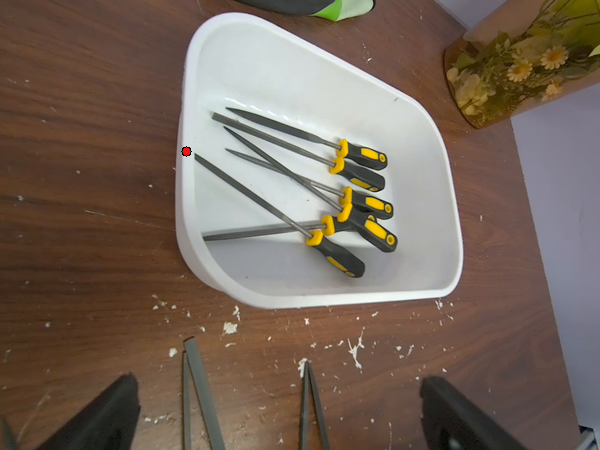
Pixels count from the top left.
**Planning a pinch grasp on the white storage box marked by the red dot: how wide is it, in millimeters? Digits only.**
162

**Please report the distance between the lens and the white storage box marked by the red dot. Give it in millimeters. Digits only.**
135

